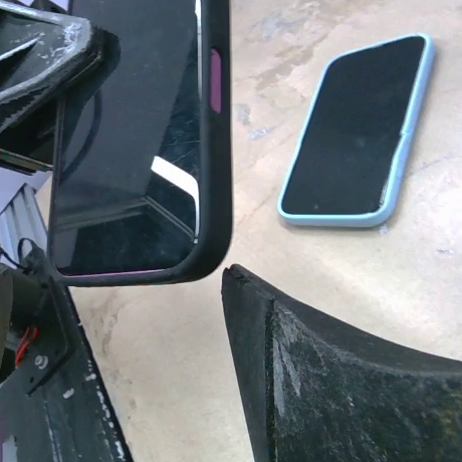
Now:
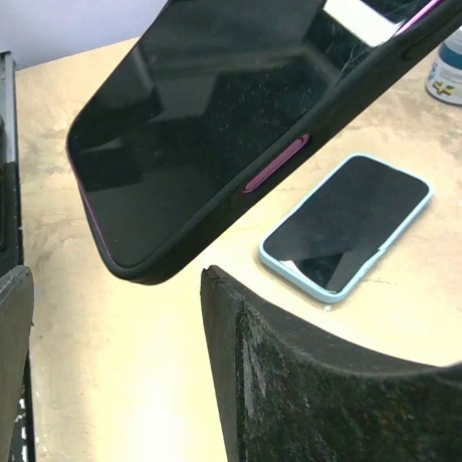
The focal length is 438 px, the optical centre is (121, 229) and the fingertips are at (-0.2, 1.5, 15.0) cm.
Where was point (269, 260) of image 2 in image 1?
[296, 218]
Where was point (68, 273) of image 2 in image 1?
[130, 342]
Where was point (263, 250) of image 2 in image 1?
[285, 212]
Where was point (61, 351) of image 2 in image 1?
[150, 422]
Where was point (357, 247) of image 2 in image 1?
[378, 147]
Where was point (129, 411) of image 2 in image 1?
[232, 454]
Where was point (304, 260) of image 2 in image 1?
[330, 196]
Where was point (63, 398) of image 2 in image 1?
out of view
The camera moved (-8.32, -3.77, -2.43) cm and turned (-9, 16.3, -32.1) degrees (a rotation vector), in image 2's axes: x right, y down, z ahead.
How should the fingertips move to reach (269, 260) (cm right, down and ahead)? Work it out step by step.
In image 1: (296, 218)
Lens distortion: small
With the camera's turn undone = (296, 218) rotated by (9, -16.3, 32.1) degrees = (168, 211)
Disparity in x = 168 - 269 = -101 px
Pixels from centre = 168 - 121 = 47 px
Depth = (focal length × move right - pixels from centre × move ahead) / disparity = (438 × (-8.32) - 47 × (-2.43)) / (-101) = (-3644.16 - (-114.21)) / (-101) = -3529.95 / (-101) = 34.9 cm
Right of the camera = (x - centre x) × depth / focal length = (269 - 121) × 34.9 / 438 = 11.8 cm
Down from the camera = (y - centre y) × depth / focal length = (260 - 229) × 34.9 / 438 = 2.5 cm
From the fingertips = (right, down, depth) - fingertips = (11.8, 2.5, 34.9) - (-0.2, 1.5, 15.0) = (12.0, 1.0, 19.9) cm
Between the fingers? no
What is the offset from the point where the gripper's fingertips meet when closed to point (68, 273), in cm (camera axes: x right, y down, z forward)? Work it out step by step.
In image 1: (130, 342)
Lens distortion: small
With the camera's turn undone = (130, 342) rotated by (9, -16.3, 32.1) degrees = (-35, 230)
Disparity in x = -35 - 68 = -103 px
Pixels from centre = -35 - 121 = -156 px
Depth = (focal length × move right - pixels from centre × move ahead) / disparity = (438 × (-8.32) - (-156) × (-2.43)) / (-103) = (-3644.16 - 379.08) / (-103) = -4023.24 / (-103) = 39.1 cm
Right of the camera = (x - centre x) × depth / focal length = (68 - 121) × 39.1 / 438 = -4.7 cm
Down from the camera = (y - centre y) × depth / focal length = (273 - 229) × 39.1 / 438 = 3.9 cm
From the fingertips = (right, down, depth) - fingertips = (-4.7, 3.9, 39.1) - (-0.2, 1.5, 15.0) = (-4.5, 2.4, 24.1) cm
Between the fingers? no
